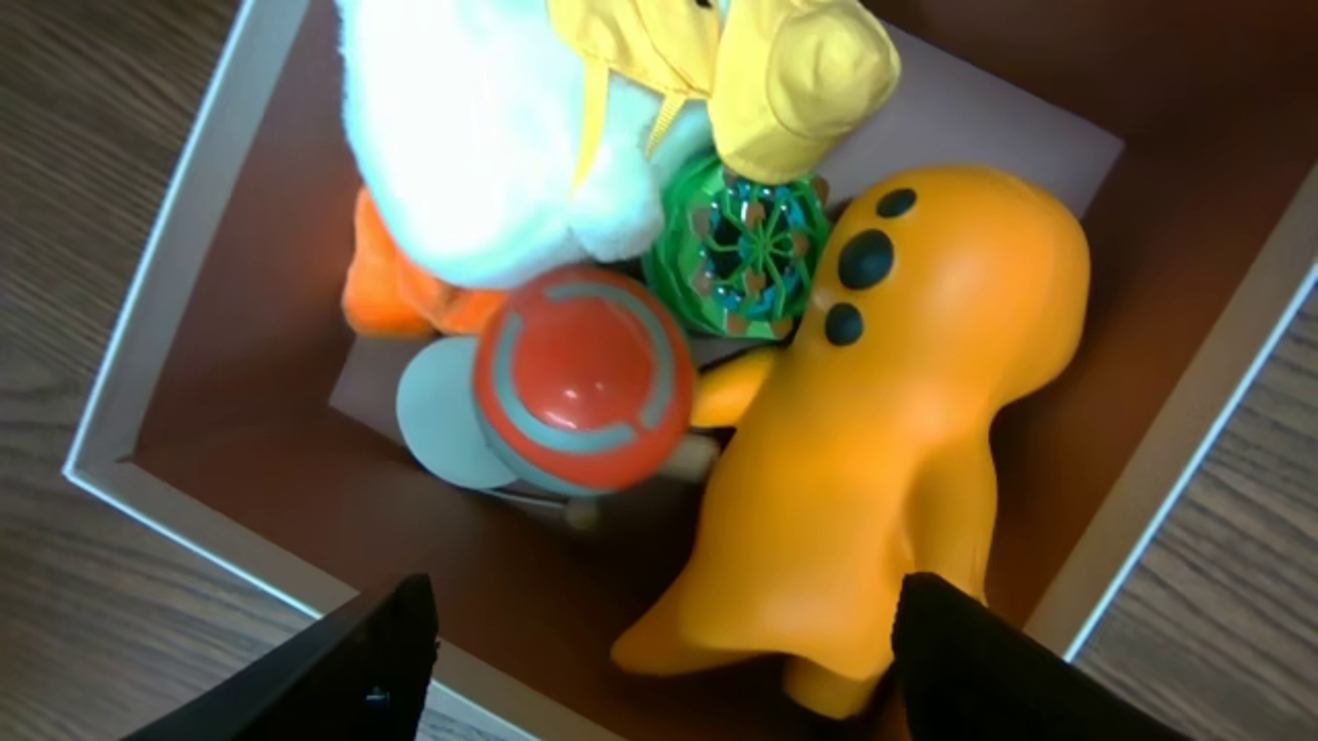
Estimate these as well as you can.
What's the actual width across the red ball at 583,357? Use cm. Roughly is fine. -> 5 cm
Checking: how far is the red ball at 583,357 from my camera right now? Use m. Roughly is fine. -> 0.15 m
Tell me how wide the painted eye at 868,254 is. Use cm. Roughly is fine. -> 1 cm
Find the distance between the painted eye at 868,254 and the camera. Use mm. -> 147 mm
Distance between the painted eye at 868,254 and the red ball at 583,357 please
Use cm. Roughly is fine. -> 7 cm
